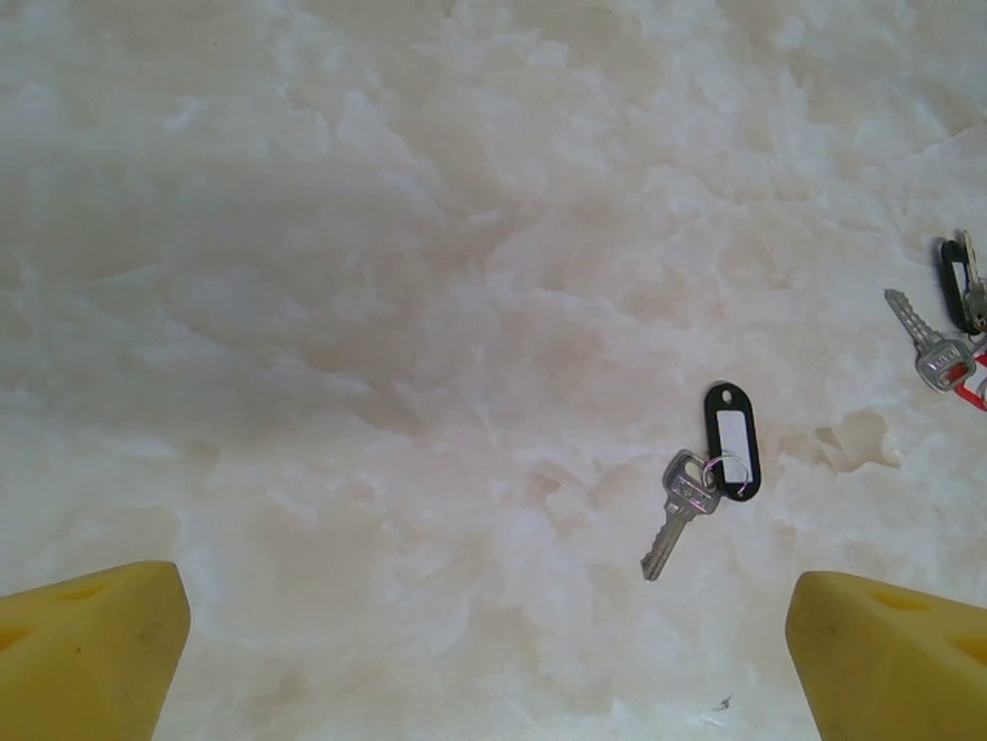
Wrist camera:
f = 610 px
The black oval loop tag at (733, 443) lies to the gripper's right.
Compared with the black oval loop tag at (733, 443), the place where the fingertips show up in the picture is lower.
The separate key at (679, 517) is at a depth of 240 millimetres.
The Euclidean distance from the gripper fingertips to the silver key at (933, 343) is 295 millimetres.
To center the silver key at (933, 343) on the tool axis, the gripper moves 214 millimetres to the right and 41 millimetres down.
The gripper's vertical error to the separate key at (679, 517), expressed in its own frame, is 84 millimetres down.
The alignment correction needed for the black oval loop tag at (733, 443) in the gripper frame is 102 millimetres to the right and 64 millimetres down.
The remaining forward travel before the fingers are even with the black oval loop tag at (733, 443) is 146 millimetres.
